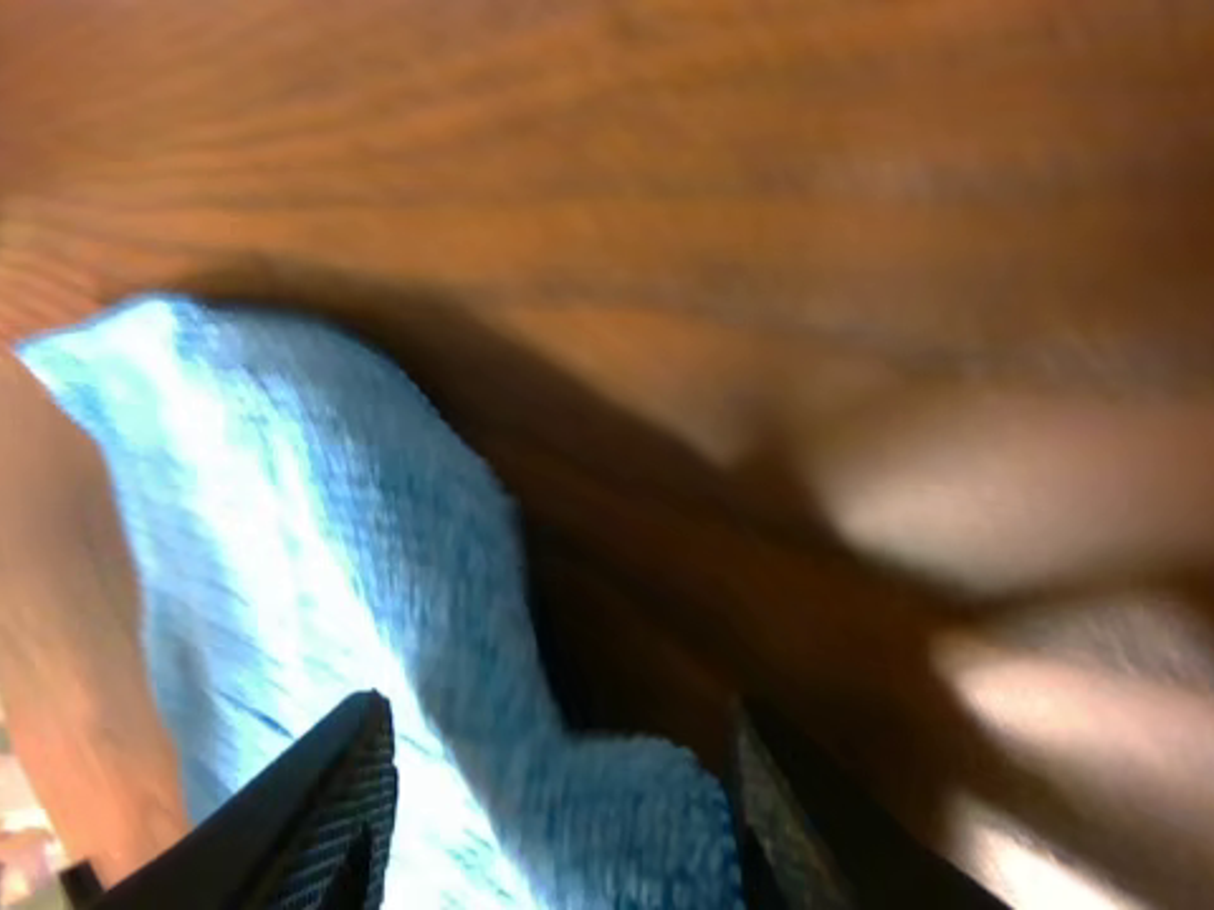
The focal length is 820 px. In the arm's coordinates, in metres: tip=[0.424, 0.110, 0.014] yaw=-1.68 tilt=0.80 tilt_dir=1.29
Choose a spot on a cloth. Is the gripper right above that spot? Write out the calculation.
Cloth: pixel (254, 532)
Spot straight below the gripper: (693, 663)
Error right in the picture ≈ -0.135 m
Error up in the picture ≈ -0.021 m, ignoring height (the point only appears above the landing spot because of the viewpoint)
Picture right, in the arm's axes = (cos(yaw), sin(yaw)) = (cos(-1.68), sin(-1.68)) = (-0.109, -0.994)
Picture up, in the arm's axes = (-sin(yaw), cos(yaw)) = (0.994, -0.109)
Move = error right * picture right + error up * picture up = -0.135 * (-0.109, -0.994) + (-0.021) * (0.994, -0.109) = (-0.006, 0.136) m
Goal = tip + move = (0.424, 0.110) + (-0.006, 0.136) = (0.418, 0.246) m
Distance to move = sqrt((-0.006)^2 + 0.136^2) = 0.136 m
Lined up (within 0.02 m)? 0.136 >= 0.02, so no
